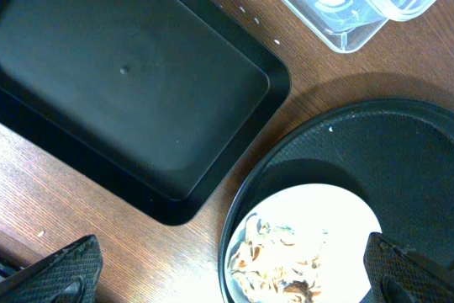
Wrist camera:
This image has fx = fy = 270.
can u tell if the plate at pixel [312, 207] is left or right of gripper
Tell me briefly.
Looks like right.
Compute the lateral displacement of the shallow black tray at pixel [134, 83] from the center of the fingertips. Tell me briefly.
About 99 mm to the left, I think.
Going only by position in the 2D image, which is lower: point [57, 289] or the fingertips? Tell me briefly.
In the 2D image, point [57, 289] appears lower than the fingertips.
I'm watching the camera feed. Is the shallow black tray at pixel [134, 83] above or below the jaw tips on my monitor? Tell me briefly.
The shallow black tray at pixel [134, 83] appears above the jaw tips in the picture.
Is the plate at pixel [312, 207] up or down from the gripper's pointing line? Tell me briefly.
The gripper should go down.
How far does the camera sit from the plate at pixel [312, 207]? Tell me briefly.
The plate at pixel [312, 207] sits about 312 mm away.
